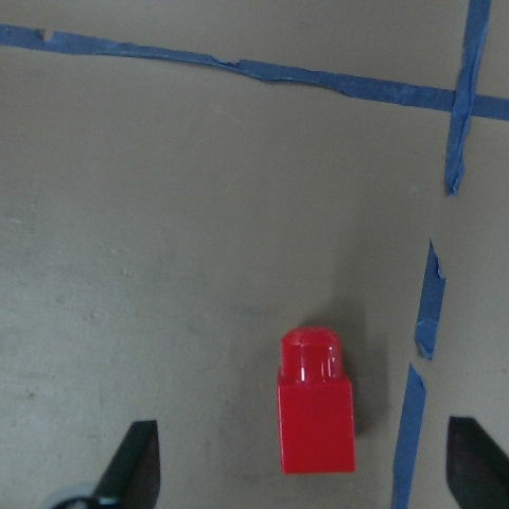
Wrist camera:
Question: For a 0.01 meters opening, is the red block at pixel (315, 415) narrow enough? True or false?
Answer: False

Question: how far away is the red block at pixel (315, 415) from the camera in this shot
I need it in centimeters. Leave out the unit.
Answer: 20.3

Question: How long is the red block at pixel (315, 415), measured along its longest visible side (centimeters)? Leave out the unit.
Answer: 6.1

